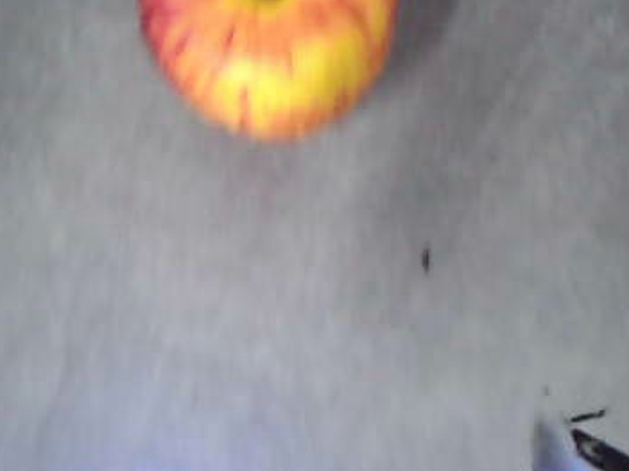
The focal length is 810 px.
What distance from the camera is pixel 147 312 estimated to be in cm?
27.0

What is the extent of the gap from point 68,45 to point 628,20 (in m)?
0.18

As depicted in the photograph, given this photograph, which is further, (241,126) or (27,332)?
(27,332)

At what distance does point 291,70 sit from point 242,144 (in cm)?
6.8

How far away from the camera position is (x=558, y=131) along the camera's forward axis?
0.849 feet

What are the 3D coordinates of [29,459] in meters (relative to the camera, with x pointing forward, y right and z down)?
(0.273, -0.099, 0.078)

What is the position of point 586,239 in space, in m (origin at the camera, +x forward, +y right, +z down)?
(0.257, 0.084, 0.001)

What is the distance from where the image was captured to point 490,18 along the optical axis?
262 mm

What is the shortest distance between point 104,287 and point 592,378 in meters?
0.16

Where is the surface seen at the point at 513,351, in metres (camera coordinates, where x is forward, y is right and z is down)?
(0.259, 0.063, 0.037)

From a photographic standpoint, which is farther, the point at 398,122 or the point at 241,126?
the point at 398,122

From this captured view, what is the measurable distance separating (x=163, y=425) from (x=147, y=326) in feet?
0.11

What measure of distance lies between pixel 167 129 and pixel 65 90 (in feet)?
0.13

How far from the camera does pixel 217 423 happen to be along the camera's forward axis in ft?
0.88

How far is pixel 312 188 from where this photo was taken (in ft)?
0.87

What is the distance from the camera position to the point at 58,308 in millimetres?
273

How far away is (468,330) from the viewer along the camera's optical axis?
0.26 meters

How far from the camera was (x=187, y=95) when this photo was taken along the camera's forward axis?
0.709ft

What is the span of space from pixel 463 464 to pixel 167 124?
148mm

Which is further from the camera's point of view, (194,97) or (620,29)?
(620,29)

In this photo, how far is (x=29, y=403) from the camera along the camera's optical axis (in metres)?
0.27
